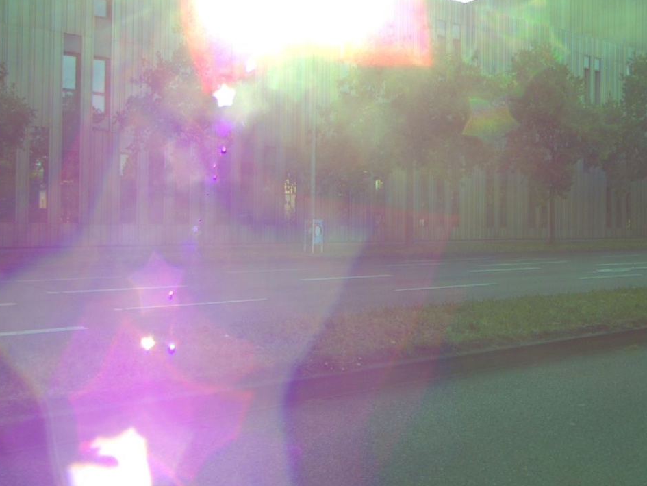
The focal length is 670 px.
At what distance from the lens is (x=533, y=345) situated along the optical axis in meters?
7.18

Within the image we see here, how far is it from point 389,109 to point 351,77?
151 inches

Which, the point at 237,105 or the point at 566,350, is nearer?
the point at 566,350

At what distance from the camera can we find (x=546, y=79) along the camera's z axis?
33519 millimetres

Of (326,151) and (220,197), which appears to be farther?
(220,197)

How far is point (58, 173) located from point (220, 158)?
8.01 m

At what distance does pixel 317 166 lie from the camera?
90.9 feet

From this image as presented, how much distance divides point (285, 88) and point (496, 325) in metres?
27.1

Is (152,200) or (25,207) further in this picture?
(152,200)

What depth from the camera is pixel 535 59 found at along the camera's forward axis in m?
35.7

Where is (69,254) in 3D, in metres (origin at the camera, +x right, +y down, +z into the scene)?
(-7.36, 0.36, 18.74)

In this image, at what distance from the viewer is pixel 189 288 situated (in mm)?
12080

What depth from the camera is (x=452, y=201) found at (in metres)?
41.9

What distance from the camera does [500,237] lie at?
123ft

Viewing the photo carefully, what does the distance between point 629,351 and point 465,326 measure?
174 cm

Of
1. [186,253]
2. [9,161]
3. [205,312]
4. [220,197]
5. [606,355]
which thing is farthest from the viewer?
[220,197]

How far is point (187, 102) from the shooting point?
22.2m

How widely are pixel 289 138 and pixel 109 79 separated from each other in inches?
386

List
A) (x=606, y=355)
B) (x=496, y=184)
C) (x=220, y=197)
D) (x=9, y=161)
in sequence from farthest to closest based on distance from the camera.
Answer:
(x=496, y=184), (x=220, y=197), (x=9, y=161), (x=606, y=355)

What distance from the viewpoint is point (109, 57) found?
26843mm

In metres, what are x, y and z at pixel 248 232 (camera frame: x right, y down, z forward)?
(-3.61, -0.47, 31.93)

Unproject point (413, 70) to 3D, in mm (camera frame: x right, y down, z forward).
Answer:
(3260, -6175, 25720)

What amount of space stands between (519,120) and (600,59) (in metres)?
22.1
